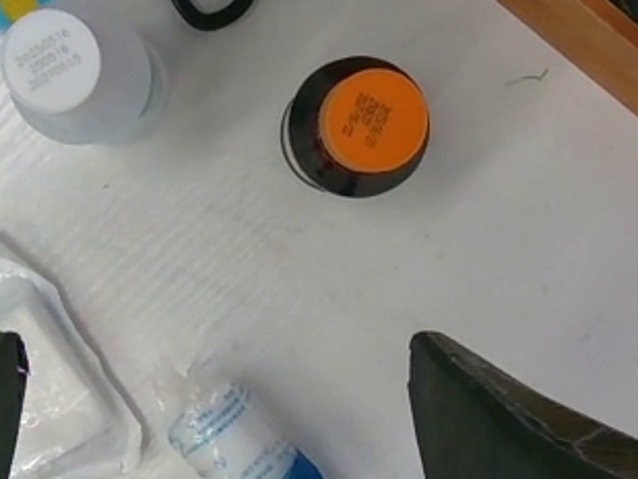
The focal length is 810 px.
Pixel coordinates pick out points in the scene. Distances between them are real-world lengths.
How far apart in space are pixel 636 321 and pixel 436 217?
9.1cm

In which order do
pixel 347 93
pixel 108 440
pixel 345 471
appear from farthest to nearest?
1. pixel 345 471
2. pixel 108 440
3. pixel 347 93

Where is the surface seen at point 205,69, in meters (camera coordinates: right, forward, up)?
(-0.045, 0.316, 0.067)

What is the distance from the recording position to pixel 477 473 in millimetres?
113

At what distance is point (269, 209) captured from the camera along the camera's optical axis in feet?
1.058

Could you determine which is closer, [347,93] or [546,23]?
[347,93]

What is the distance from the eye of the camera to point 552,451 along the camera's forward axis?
0.093 meters

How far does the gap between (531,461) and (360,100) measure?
148 millimetres

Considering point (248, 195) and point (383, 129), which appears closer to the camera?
point (383, 129)

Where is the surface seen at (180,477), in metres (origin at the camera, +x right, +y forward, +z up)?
(-0.057, 0.327, -0.099)

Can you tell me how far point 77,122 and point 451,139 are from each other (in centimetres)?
15.6

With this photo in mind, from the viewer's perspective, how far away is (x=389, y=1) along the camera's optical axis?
32.1 centimetres

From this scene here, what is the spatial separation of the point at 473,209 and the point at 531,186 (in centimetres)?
2.4

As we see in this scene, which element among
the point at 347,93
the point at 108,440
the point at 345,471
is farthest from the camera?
the point at 345,471

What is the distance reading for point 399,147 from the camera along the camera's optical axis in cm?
22.9

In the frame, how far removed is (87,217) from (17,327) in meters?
0.051

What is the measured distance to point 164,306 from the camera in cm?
32.1

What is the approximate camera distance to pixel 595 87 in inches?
13.01

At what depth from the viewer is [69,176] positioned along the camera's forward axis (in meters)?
0.314

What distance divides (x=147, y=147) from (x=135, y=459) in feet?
0.414

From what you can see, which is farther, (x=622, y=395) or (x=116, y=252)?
(x=622, y=395)

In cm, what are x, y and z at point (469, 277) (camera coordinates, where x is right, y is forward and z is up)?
(5.9, 33.2, -1.5)

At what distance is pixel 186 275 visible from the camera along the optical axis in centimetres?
32.1
